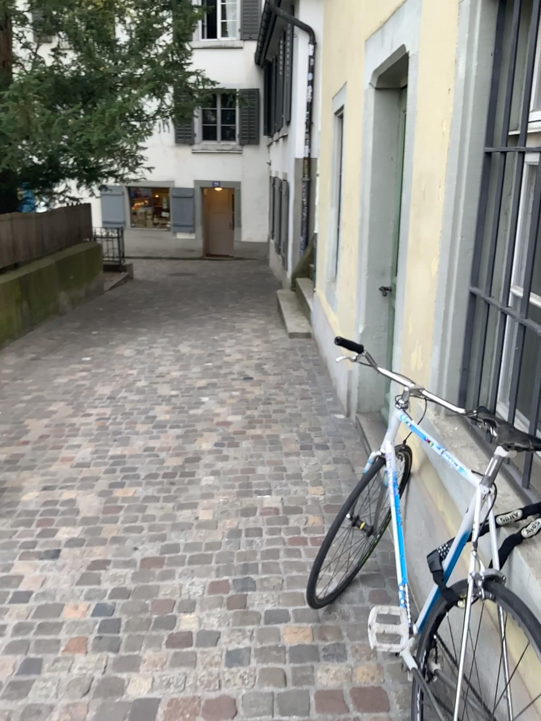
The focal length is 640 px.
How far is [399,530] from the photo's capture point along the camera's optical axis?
253 centimetres

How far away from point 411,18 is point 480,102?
2.95 feet

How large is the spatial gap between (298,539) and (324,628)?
0.62 meters

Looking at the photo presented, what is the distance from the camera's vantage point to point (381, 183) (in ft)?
12.5

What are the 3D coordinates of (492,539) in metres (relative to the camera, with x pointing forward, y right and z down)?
(1.58, 0.55, 0.44)

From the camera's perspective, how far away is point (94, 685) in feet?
6.64

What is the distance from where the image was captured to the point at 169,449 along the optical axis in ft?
13.0

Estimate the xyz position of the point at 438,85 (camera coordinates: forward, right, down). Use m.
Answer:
(2.31, 0.61, -1.01)

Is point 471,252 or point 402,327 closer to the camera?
point 471,252

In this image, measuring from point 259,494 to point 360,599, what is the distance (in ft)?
3.31

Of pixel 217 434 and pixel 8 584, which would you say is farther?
pixel 217 434

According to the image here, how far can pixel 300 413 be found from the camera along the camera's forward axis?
4.49 metres

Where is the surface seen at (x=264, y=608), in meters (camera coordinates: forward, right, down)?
(2.39, -0.02, 0.92)

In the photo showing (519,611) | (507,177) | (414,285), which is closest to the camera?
(519,611)

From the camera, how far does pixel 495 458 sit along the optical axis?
1483 mm

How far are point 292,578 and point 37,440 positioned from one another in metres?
2.31

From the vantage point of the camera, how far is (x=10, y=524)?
10.0 feet

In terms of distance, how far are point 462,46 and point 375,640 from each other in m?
1.85

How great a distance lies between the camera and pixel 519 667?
57.8 inches

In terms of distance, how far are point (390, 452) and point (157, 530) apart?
1268 mm

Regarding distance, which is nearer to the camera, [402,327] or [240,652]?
[240,652]

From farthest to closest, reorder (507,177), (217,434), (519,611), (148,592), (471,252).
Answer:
1. (217,434)
2. (148,592)
3. (471,252)
4. (507,177)
5. (519,611)

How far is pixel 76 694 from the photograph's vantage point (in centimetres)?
199
